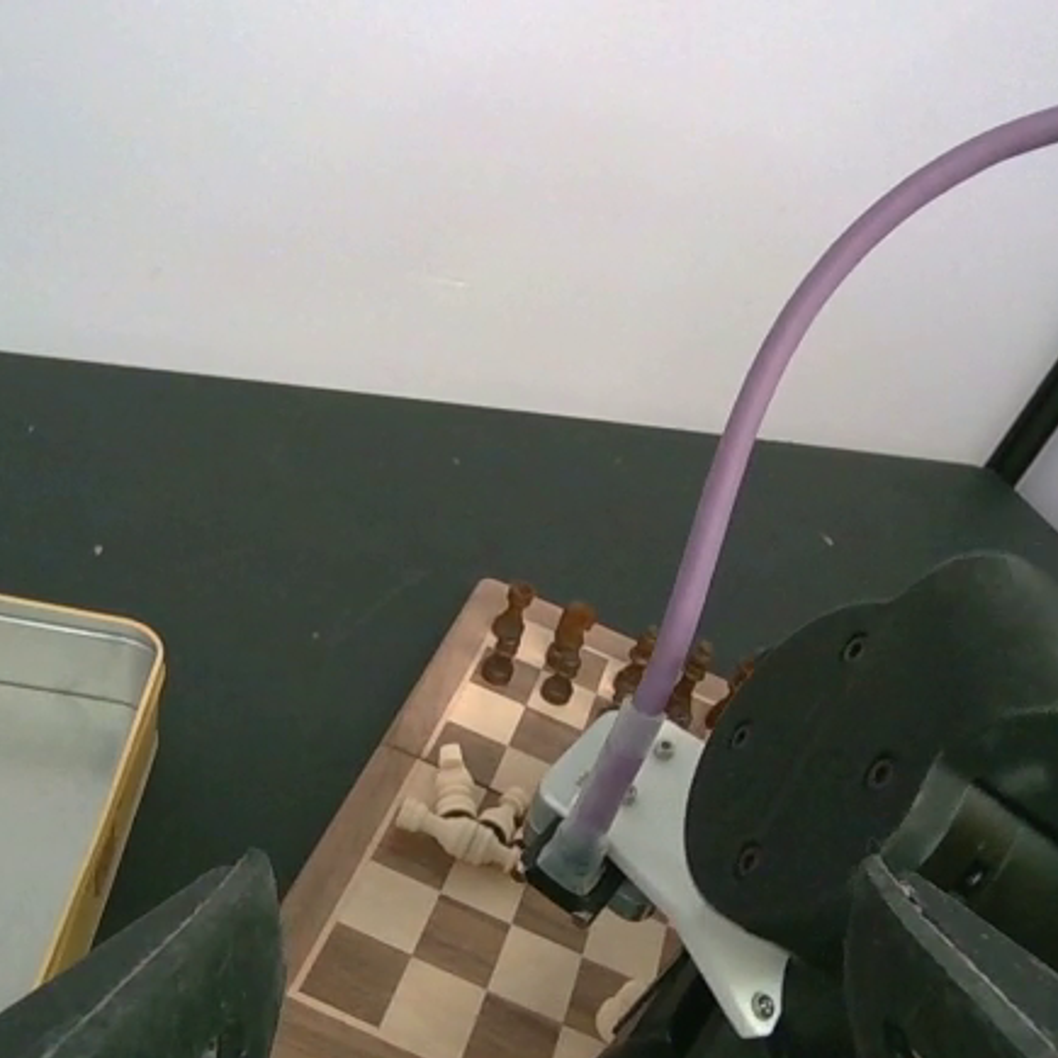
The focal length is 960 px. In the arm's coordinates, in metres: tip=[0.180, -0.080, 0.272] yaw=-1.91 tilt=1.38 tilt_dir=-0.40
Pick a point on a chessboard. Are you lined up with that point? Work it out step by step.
Chessboard: at (439, 1022)
Where the gripper would land if lowered vertically: below the image
Offset right in the image ≈ 0.031 m
Offset up in the image ≈ 0.119 m
Image right, in the arm's axes = (cos(yaw), sin(yaw)) = (cos(-1.91), sin(-1.91)) = (-0.333, -0.943)
Image up, in the arm's axes = (-sin(yaw), cos(yaw)) = (0.943, -0.333)
Move = offset right × image right + offset up × image up = 0.031 × (-0.333, -0.943) + 0.119 × (0.943, -0.333) = (0.102, -0.069) m
Goal = tip + move = (0.180, -0.080) + (0.102, -0.069) = (0.282, -0.149) m
Length of the move = √(0.102² + (-0.069)²) = 0.123 m
Lined up (within 0.02 m)? 0.123 ≥ 0.02, so no
